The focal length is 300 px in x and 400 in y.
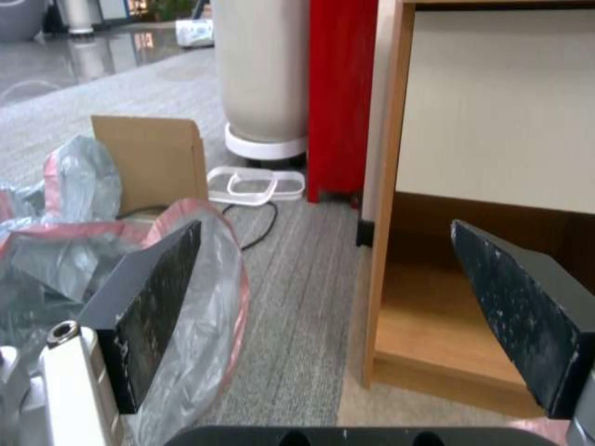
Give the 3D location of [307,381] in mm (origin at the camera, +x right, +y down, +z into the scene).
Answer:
(17, 203, 515)

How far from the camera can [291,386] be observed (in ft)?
1.672

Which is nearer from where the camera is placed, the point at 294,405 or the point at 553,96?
the point at 553,96

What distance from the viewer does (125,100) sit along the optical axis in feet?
6.401

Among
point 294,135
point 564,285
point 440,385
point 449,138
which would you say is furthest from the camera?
point 294,135

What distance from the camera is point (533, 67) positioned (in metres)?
0.282

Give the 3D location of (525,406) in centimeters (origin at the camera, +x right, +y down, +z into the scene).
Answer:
(34.4, 20.8, 45.2)

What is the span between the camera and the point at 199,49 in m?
3.627

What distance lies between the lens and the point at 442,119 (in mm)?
319

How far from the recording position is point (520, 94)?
0.963 ft

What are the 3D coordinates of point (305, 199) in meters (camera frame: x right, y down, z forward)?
(0.026, -0.056, 0.964)

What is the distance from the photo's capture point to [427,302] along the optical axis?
1.778ft

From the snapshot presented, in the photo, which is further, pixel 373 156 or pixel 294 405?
pixel 373 156

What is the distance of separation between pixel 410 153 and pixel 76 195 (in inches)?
28.71

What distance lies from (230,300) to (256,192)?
499 mm

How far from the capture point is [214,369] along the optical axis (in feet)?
1.515

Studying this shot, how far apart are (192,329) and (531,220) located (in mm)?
694

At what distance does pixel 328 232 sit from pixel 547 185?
546mm

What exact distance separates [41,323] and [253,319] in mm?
374

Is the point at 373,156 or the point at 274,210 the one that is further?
the point at 274,210

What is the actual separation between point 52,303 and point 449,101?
2.185 ft

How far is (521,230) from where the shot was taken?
2.130ft

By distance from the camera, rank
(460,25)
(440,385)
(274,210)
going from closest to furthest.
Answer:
(460,25), (440,385), (274,210)
